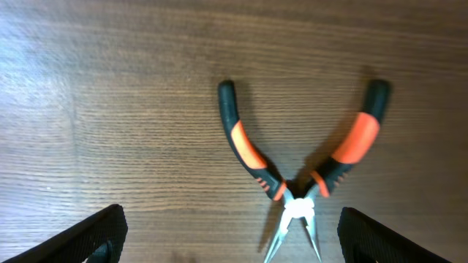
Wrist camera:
### From the fingertips, how far forward (along the gripper axis) is the pliers at (329, 174)?
Still 6.9 centimeters.

### How far do the fingertips need to slide left or right to match up with the pliers at (329, 174)?
Should be 6.9 centimeters to the right.

